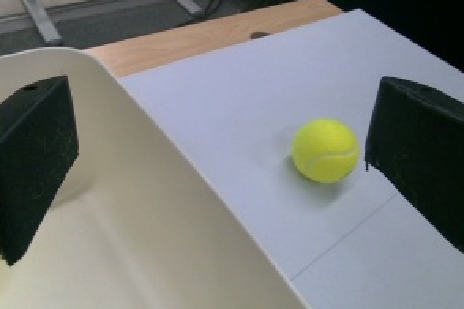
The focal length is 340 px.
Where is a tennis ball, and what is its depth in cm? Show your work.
Position in the image: (324, 148)
Endpoints: (325, 119), (325, 182)
Size in the image = 182 − 119 = 63 px
Actual size ≈ 6.3 cm
Distance = focal length × actual size / size in the image = 340 × 6.3 / 63 = 34.0 cm
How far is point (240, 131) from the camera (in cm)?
40.3
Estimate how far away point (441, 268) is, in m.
0.322
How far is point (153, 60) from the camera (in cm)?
51.0
